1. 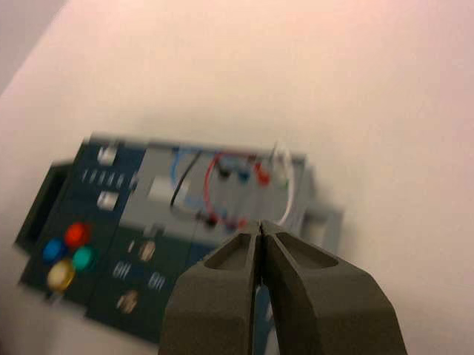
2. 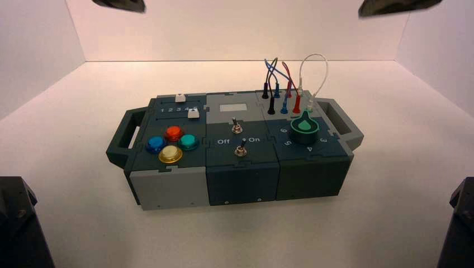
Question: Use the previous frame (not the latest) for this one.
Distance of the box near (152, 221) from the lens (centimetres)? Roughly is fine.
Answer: approximately 36 cm

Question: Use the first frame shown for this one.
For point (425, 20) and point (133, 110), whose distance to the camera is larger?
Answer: point (133, 110)

